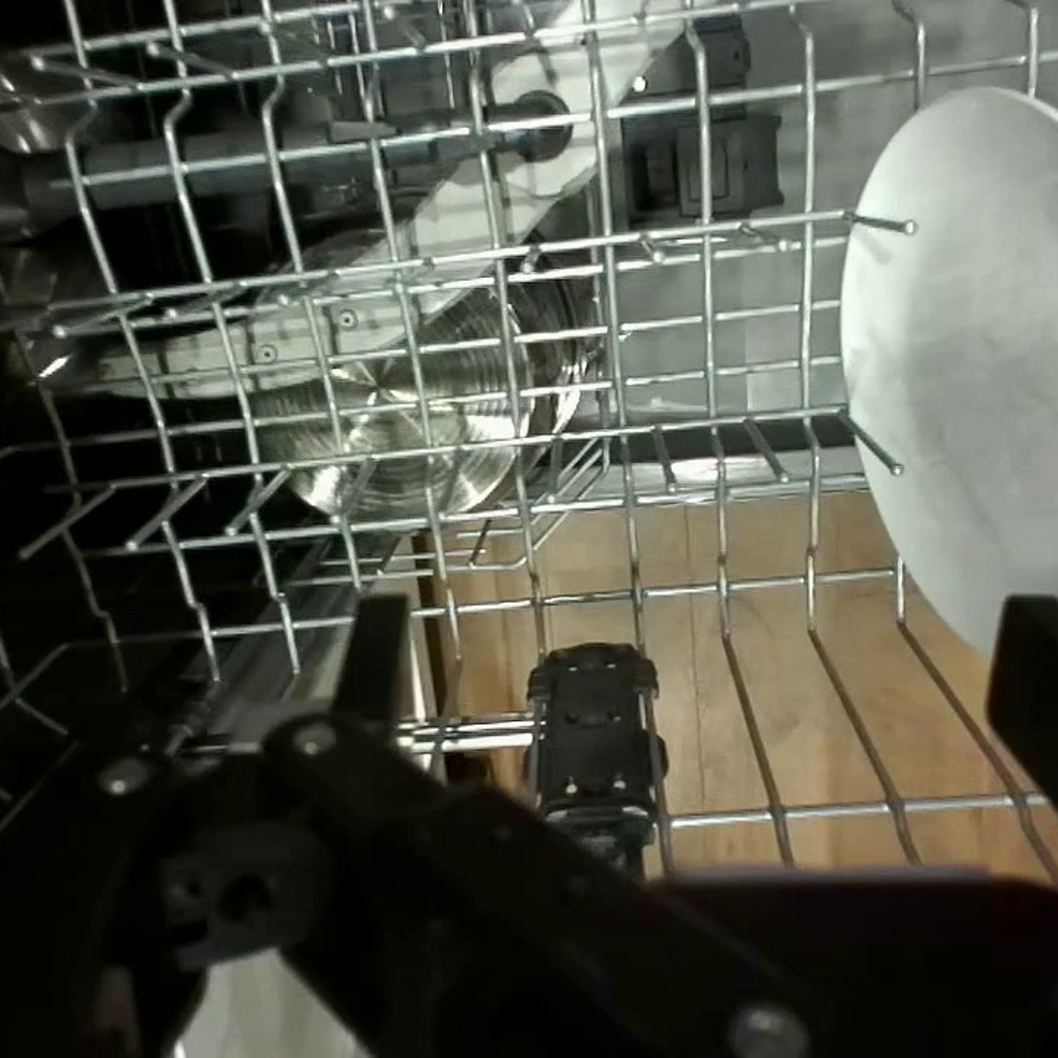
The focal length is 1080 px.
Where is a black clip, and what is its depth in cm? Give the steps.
Position in the image: (595, 729)
Opposite edges: (527, 756), (666, 759)
Apparent size = sqrt((666 - 527)**2 + (759 - 756)**2) = 139 px
Actual size ~ 5.6 cm
Depth = focal length * actual size / apparent size = 1080 * 5.6 / 139 = 43.5 cm
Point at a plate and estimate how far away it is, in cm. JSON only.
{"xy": [1017, 366], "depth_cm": 36.2}
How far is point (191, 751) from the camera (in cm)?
49.3
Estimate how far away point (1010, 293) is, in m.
0.356
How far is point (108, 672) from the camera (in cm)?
53.4
